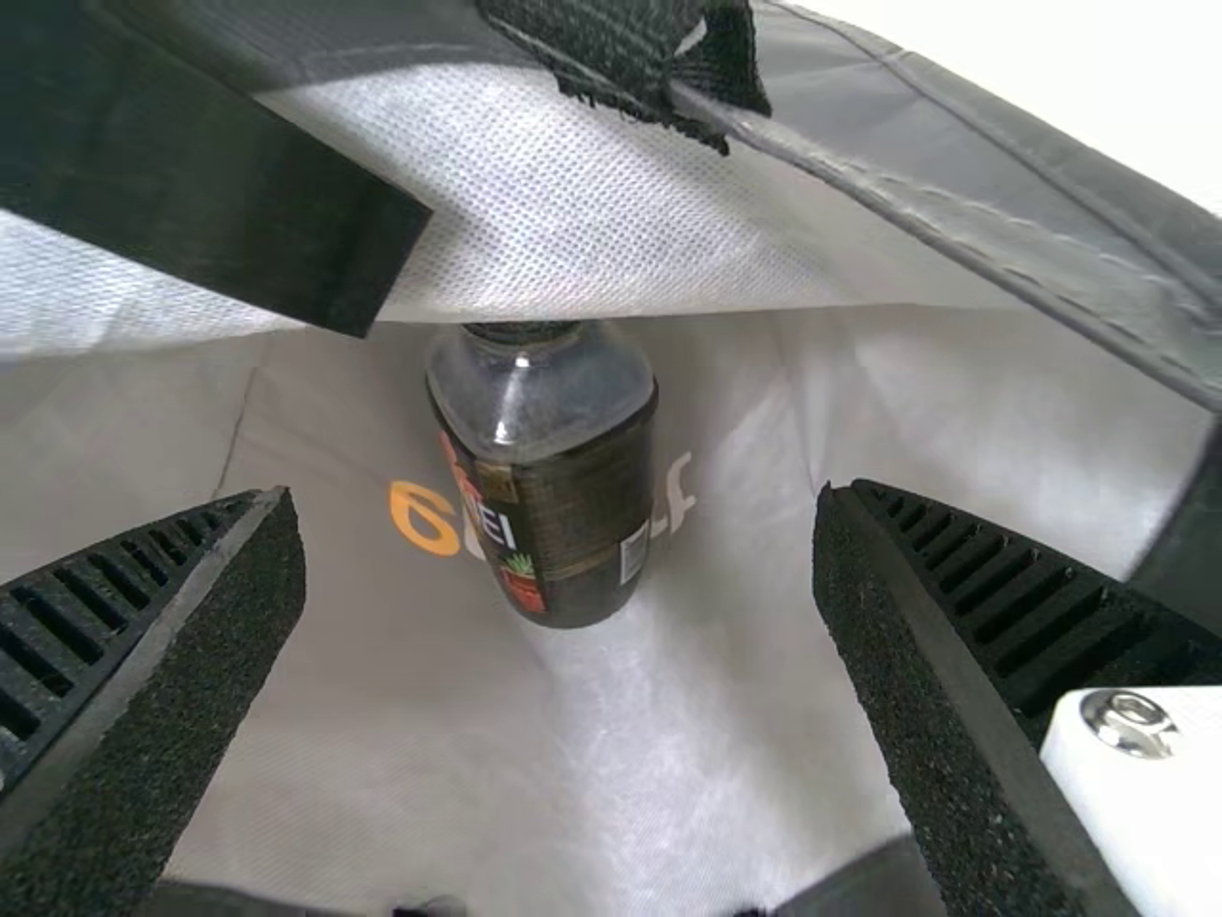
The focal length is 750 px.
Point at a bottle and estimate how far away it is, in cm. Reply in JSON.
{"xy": [545, 405], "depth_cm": 22.0}
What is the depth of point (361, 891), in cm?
17.9
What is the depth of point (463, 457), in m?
0.23
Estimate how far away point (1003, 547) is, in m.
0.09
